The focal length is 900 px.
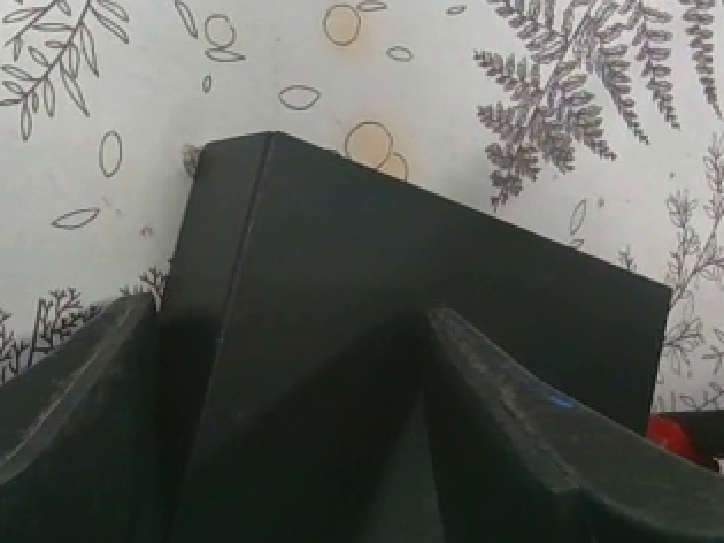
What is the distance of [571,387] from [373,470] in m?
0.047

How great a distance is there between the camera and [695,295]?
0.238 meters

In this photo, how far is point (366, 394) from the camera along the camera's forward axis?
0.147 m

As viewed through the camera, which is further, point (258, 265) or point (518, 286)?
point (518, 286)

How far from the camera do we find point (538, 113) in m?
0.204

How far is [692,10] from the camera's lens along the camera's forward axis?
23.4 centimetres

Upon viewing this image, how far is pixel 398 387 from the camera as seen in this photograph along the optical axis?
151mm

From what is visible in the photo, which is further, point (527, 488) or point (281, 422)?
point (281, 422)

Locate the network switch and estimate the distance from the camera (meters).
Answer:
(410, 233), 0.151 meters

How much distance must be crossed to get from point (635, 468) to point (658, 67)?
0.166 m

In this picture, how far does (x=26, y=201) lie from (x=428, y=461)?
79 millimetres

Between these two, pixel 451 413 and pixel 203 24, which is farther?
pixel 203 24

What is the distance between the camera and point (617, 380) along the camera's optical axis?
0.181 meters

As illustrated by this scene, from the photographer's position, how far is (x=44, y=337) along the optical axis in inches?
5.62

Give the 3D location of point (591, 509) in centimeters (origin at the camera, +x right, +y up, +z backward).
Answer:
(1.7, -1.8, -7.0)

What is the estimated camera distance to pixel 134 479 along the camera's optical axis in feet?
0.408

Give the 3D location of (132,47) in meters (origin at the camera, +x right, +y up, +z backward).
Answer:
(-0.039, 0.038, -0.149)

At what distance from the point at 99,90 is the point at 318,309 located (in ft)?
0.169
